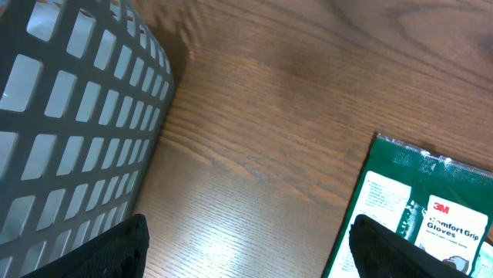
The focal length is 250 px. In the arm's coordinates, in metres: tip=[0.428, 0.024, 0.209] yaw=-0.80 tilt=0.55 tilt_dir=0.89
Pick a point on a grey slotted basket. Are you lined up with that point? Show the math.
Grey slotted basket: pixel (85, 104)
Where the gripper would land: (259, 181)
Offset right in the picture ≈ -0.108 m
Offset up in the picture ≈ 0.060 m
Picture right, in the arm's axes = (cos(yaw), sin(yaw)) = (cos(-0.80), sin(-0.80)) = (0.697, -0.717)
Picture up, in the arm's axes = (-sin(yaw), cos(yaw)) = (0.717, 0.697)
Move = offset right * picture right + offset up * picture up = -0.108 * (0.697, -0.717) + 0.060 * (0.717, 0.697) = (-0.032, 0.119) m
Target = tip + move = (0.428, 0.024) + (-0.032, 0.119) = (0.396, 0.143) m
Length of the move = sqrt((-0.032)^2 + 0.119^2) = 0.123 m
Lined up (within 0.02 m)? 0.123 >= 0.02, so no
